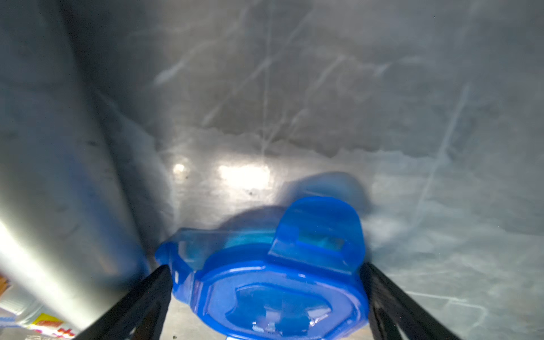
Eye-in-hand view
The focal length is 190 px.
Distance from the claw tips to the blue lid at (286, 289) is estimated at 1.2 cm.
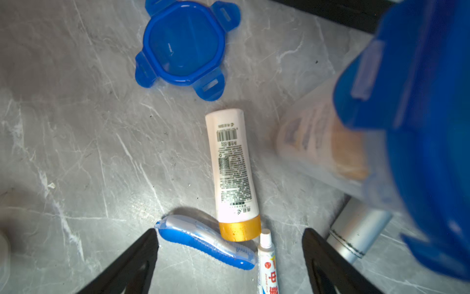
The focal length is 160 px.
Distance from the claw tips to the blue lid at (180, 55) is estimated at 16.5 cm.
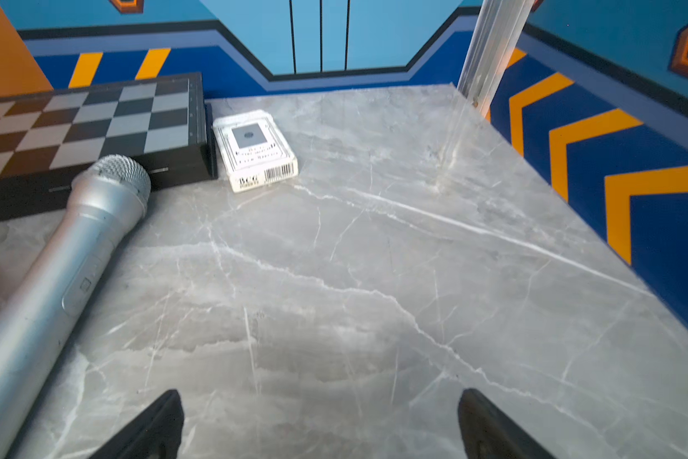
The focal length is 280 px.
Distance from the claw tips to the silver microphone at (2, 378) is estimated at 15.5 cm.
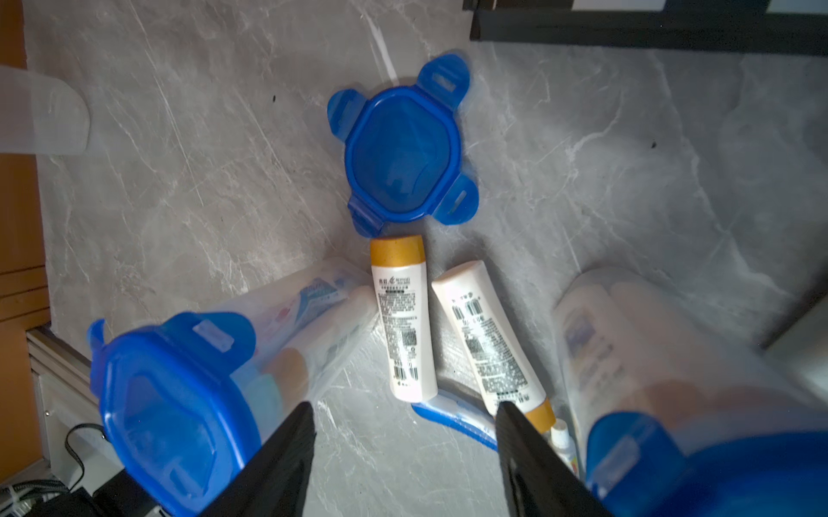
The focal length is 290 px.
Distance from the claw tips to the blue lid at (398, 132) is estimated at 16.6 cm.
